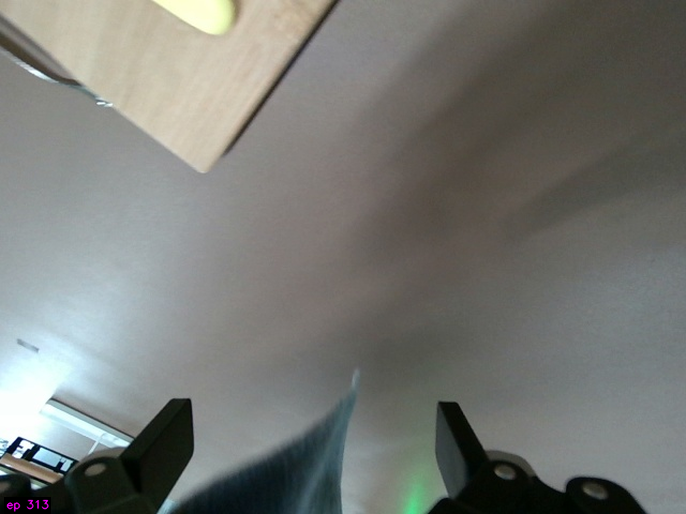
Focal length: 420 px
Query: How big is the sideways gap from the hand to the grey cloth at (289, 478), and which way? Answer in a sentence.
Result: The left/right gap between the gripper fingers and the grey cloth at (289, 478) measures 10 mm to the left.
